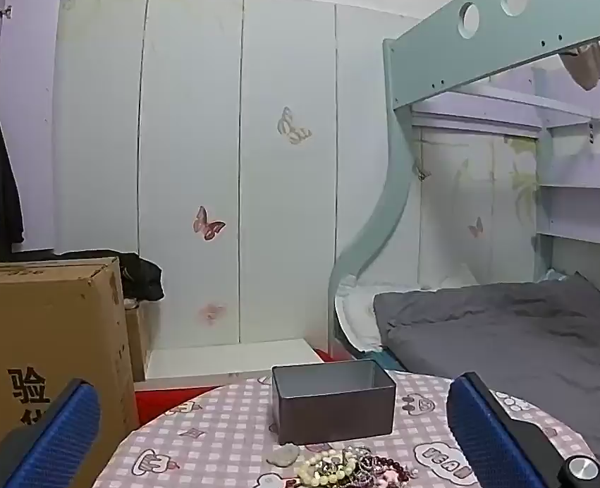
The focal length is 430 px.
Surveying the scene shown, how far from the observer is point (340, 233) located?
5.859 ft

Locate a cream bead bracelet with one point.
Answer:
[328, 467]

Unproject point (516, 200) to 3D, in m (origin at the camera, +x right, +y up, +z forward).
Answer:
(1.076, 0.219, 1.974)

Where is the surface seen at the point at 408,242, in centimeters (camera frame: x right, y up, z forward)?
(47.1, 0.6, 185.7)

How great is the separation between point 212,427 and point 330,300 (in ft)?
4.313

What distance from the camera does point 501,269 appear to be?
1988 mm

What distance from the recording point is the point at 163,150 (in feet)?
5.197

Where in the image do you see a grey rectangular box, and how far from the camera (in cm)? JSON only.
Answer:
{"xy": [333, 402], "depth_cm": 47.4}

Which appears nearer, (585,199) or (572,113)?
(572,113)

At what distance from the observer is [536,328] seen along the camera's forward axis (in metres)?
1.362

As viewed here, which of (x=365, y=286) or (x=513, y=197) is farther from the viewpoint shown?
(x=513, y=197)

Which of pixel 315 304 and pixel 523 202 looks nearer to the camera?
pixel 315 304

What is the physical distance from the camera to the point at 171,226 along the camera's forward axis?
162.3 cm

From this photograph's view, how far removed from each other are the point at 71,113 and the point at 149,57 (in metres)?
0.373

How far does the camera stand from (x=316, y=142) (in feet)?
5.651

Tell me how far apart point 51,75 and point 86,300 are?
1.026 metres

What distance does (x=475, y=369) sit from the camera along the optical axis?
3.668 ft

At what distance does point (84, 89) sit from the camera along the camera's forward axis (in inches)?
58.10

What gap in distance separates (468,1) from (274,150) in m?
0.923
